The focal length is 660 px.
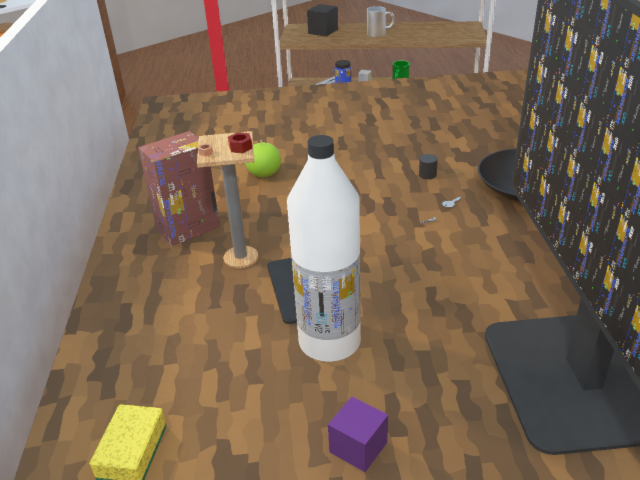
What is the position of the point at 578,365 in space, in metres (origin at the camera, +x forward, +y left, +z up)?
(0.835, -0.327, -0.159)

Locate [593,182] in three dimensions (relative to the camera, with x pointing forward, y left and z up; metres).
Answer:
(0.731, -0.303, 0.064)

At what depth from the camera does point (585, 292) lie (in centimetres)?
77.5

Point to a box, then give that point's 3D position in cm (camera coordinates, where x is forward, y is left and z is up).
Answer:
(179, 188), at (109.3, 23.2, 8.5)

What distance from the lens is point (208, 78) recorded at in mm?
3582

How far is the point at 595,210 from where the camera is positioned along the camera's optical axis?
0.732m

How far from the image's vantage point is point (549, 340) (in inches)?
35.48

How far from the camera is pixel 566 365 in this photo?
2.831 feet

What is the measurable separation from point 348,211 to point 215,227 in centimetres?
45.6

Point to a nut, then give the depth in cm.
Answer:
[240,142], 95.0 cm

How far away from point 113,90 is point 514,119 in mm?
965

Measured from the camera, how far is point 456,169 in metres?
1.312

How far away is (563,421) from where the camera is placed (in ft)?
2.592

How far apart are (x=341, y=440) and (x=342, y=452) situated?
21mm

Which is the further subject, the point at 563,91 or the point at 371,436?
the point at 563,91

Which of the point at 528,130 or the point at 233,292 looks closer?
the point at 528,130

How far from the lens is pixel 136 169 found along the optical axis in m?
1.368

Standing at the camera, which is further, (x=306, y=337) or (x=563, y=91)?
(x=306, y=337)

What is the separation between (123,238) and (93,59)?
1.758 ft
